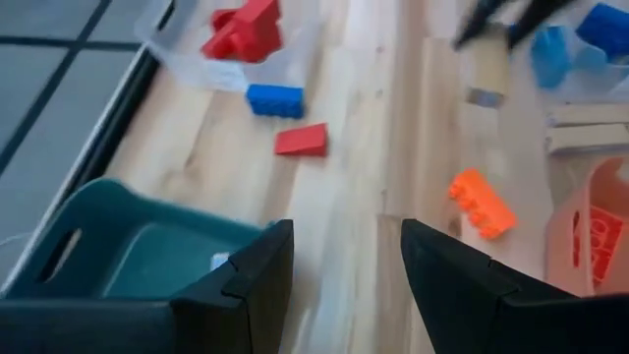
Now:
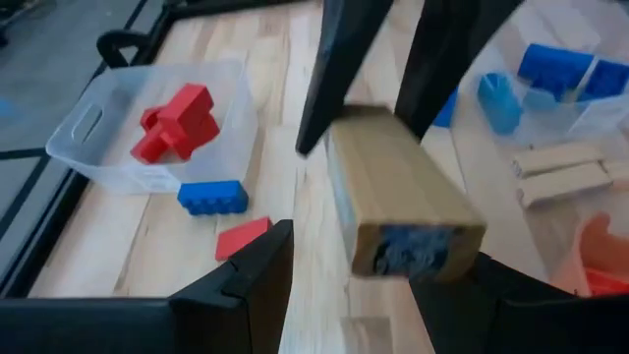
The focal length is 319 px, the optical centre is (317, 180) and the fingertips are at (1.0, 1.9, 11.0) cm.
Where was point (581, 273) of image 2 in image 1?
[585, 207]
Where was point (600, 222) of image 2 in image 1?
[611, 165]
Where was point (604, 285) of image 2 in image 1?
[603, 219]
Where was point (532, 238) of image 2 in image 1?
[548, 179]
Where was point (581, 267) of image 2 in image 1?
[586, 202]
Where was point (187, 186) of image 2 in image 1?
[255, 86]
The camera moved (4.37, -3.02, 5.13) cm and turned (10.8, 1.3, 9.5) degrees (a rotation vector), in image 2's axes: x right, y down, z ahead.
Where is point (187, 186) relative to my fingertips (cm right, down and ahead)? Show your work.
Same point in image 1: (255, 86)
Lens distortion: small
Without the rotation = (255, 86) rotated by (-10.8, -1.3, -9.5) degrees = (240, 160)
Shift in x = 240 - 187 = 53 px
Pixels from centre = 240 - 317 = -77 px
Depth = (focal length * move right - pixels from centre * move ahead) / shift = (319 * 4.37 - (-77) * 5.13) / 53 = (1394.03 - (-395.01)) / 53 = 1789.04 / 53 = 33.8 cm
Right of the camera = (x - centre x) * depth / focal length = (187 - 317) * 33.8 / 319 = -13.8 cm
Down from the camera = (y - centre y) * depth / focal length = (186 - 180) * 33.8 / 319 = 0.6 cm
From the fingertips = (right, down, depth) - fingertips = (-13.8, 0.6, 33.8) - (1.0, 1.9, 11.0) = (-14.8, -1.3, 22.8) cm
Between the fingers? no
